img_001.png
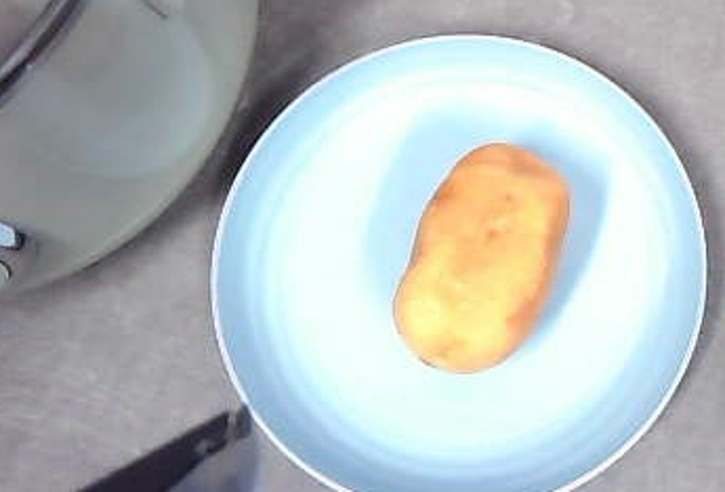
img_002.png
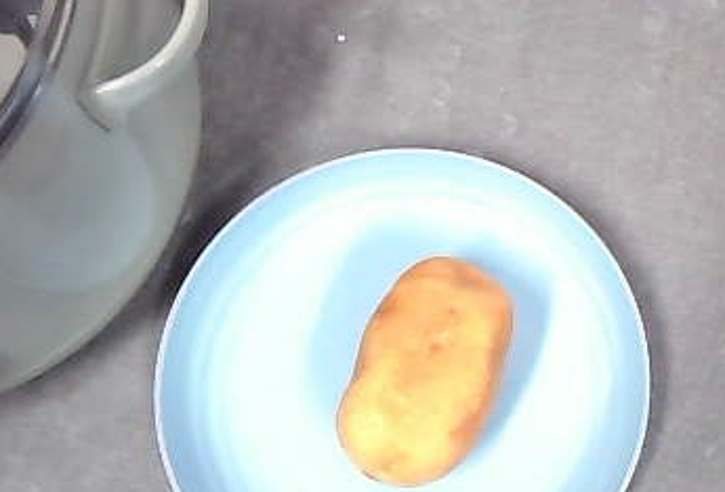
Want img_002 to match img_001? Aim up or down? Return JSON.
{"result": "down"}
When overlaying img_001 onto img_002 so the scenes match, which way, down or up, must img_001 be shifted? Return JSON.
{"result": "down"}
